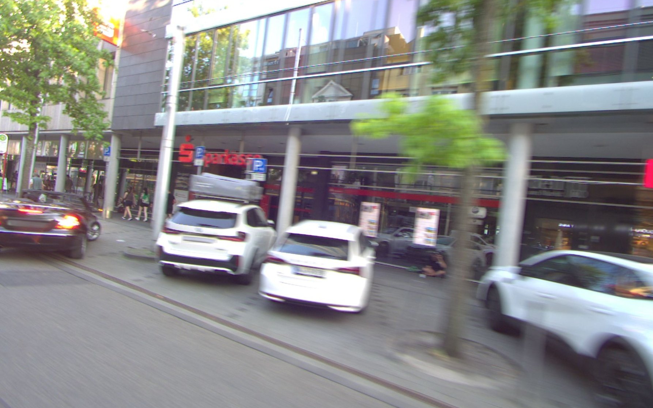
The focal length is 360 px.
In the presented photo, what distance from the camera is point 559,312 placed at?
183 inches

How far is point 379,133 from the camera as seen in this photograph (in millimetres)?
4531

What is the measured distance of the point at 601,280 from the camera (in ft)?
14.1

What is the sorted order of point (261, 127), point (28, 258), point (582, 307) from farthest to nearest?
1. point (261, 127)
2. point (28, 258)
3. point (582, 307)

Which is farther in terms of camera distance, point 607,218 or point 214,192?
point 607,218

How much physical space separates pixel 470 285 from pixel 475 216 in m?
0.89

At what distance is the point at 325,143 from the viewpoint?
12681 mm

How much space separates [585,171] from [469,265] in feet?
24.8

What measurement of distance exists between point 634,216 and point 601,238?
886 millimetres

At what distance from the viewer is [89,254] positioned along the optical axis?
8.57 m

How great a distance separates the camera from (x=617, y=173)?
9.66 meters

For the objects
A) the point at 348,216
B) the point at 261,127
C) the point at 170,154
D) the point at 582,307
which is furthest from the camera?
the point at 348,216

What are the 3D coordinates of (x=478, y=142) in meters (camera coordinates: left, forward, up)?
(-1.58, 3.81, 0.61)

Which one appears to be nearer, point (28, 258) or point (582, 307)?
point (582, 307)

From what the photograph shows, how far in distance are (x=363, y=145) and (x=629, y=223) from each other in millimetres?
7590

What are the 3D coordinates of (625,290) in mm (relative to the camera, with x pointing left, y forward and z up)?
(-3222, 3886, -897)

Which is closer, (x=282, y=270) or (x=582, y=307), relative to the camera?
(x=582, y=307)

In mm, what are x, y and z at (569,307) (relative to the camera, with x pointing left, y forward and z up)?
(-3025, 4480, -1245)

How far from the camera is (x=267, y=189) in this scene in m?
17.7

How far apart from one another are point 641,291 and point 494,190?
12.7m

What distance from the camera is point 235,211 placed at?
699cm

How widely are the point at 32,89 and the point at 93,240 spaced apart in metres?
5.86

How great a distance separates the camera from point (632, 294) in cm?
385
